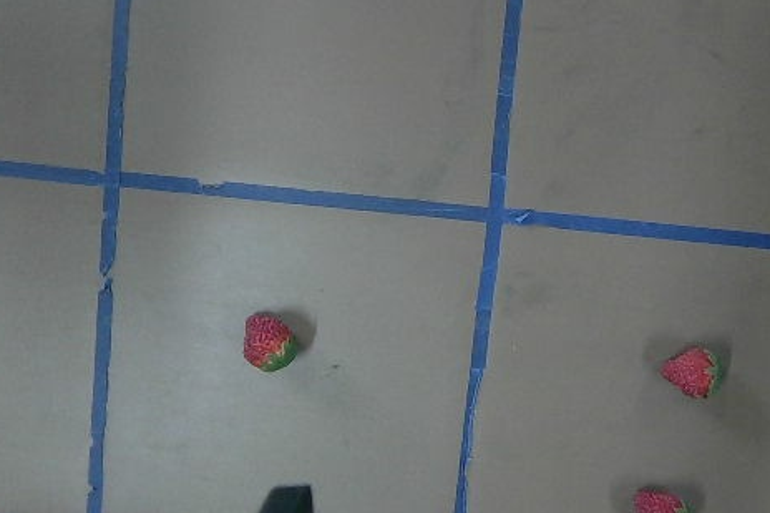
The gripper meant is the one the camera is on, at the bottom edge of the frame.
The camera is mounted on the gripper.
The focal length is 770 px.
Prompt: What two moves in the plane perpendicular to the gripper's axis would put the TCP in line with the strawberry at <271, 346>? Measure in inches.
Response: Left 5.8 inches and down 2.0 inches

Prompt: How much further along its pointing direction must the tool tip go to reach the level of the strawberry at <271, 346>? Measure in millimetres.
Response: ~308 millimetres

